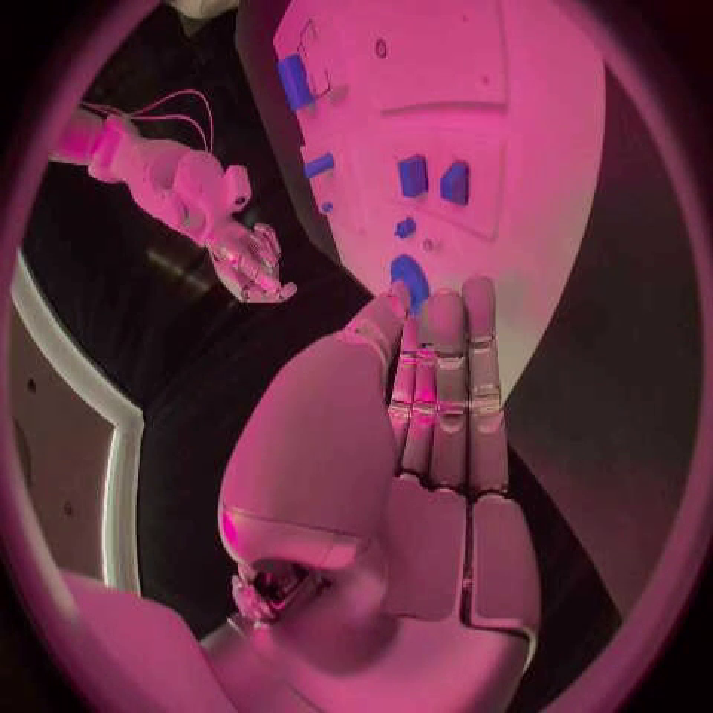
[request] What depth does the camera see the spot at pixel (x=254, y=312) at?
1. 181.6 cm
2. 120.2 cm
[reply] 2.
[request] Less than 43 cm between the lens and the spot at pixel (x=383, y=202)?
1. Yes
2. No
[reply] 1.
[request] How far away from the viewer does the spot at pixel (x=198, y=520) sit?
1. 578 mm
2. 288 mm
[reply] 1.
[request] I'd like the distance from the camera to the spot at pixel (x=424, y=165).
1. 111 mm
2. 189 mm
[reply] 1.
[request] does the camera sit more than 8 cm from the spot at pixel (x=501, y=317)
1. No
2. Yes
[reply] 2.
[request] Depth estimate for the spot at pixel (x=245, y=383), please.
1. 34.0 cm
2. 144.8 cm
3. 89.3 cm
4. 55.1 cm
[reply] 3.
